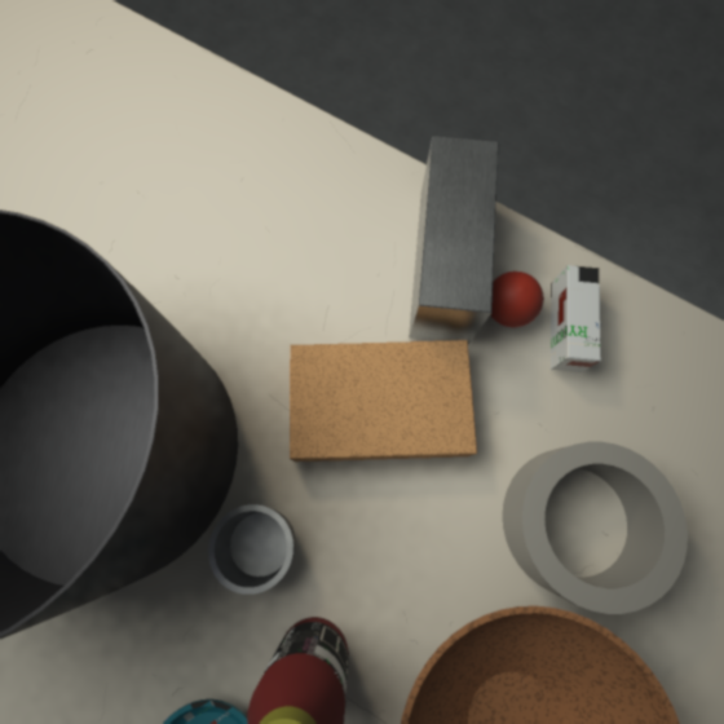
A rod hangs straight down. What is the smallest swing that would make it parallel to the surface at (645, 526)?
around 0°
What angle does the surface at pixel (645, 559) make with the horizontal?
around 90°
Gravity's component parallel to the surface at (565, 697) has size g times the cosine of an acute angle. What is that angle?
around 48°
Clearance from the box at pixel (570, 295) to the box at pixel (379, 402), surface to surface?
around 7 centimetres
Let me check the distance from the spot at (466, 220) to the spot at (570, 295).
around 10 centimetres
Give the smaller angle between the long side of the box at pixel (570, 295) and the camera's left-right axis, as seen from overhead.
around 84°
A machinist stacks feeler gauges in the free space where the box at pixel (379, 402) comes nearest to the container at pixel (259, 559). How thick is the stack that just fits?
around 3 centimetres
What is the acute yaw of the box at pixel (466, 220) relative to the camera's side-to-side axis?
around 84°
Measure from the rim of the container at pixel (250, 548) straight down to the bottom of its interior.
around 3 centimetres
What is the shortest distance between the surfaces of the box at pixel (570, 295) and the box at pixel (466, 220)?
around 6 centimetres
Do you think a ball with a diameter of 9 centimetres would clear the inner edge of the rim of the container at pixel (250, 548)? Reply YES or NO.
NO
